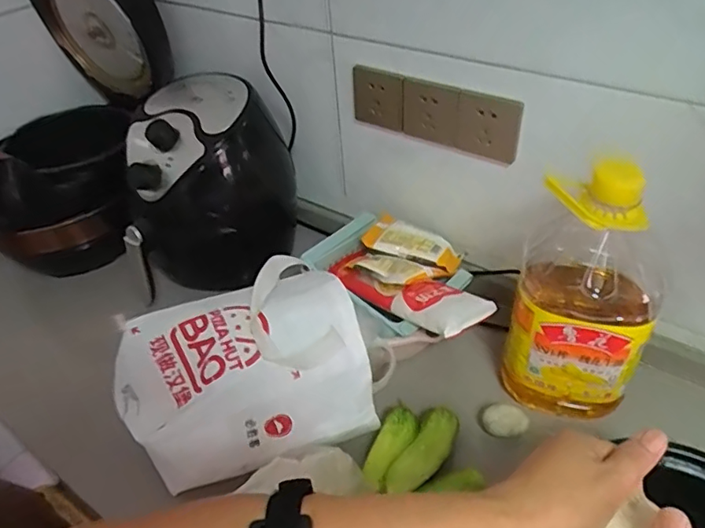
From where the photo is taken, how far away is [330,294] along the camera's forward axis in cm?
67.8

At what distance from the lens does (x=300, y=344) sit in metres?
0.633

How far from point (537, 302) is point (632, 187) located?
0.161 metres

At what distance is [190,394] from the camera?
61.1 cm

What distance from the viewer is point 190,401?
598 mm

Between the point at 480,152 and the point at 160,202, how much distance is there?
0.481 meters

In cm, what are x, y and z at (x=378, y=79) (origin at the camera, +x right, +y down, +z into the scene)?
(3.7, -26.8, 79.7)

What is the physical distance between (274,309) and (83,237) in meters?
0.478

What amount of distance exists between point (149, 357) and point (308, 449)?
0.215 m

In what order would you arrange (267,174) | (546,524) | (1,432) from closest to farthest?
1. (546,524)
2. (267,174)
3. (1,432)

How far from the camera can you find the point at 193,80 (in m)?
0.872

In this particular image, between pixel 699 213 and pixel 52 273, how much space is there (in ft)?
3.365

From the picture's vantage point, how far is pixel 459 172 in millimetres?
817

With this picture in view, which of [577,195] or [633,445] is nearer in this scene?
[633,445]

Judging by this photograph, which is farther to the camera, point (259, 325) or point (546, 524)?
point (259, 325)

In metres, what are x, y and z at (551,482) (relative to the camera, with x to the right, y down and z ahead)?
(0.121, 0.133, 0.335)

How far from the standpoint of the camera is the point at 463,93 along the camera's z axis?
0.734m

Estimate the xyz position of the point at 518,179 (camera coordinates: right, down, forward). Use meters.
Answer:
(0.228, -0.116, 0.753)

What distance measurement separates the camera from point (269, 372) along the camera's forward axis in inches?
24.12

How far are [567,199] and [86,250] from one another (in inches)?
31.25

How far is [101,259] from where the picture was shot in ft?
3.302

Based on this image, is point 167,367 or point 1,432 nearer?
point 167,367

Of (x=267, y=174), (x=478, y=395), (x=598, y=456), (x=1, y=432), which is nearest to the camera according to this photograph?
(x=598, y=456)
